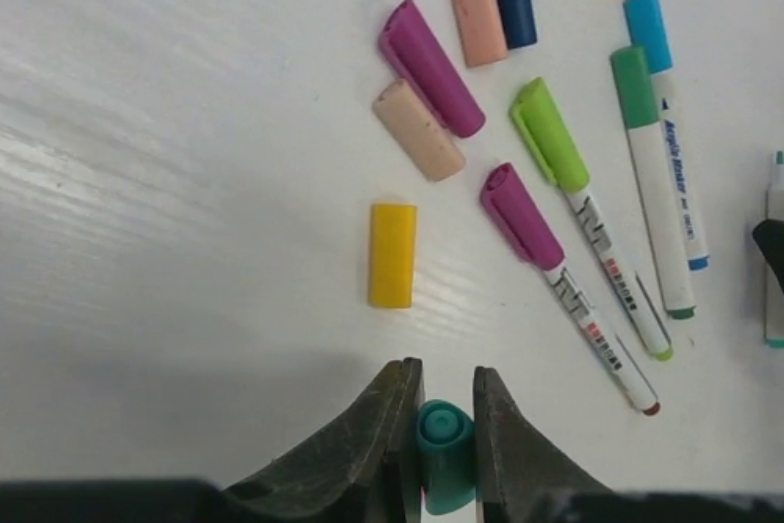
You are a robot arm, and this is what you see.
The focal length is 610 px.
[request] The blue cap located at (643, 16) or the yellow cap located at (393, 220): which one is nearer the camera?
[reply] the yellow cap
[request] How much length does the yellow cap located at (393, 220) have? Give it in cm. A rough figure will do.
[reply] I'd put the yellow cap located at (393, 220) at 3 cm.
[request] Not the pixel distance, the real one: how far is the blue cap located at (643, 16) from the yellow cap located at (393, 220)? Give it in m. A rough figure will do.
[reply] Estimated: 0.14 m.
